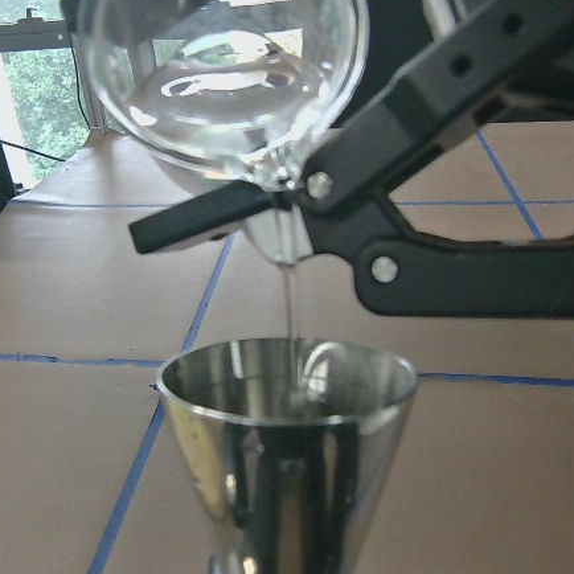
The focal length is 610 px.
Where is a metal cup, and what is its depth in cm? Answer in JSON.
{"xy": [287, 438], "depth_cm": 16.7}
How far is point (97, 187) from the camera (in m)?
1.086
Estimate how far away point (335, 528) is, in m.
0.193
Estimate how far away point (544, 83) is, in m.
0.115
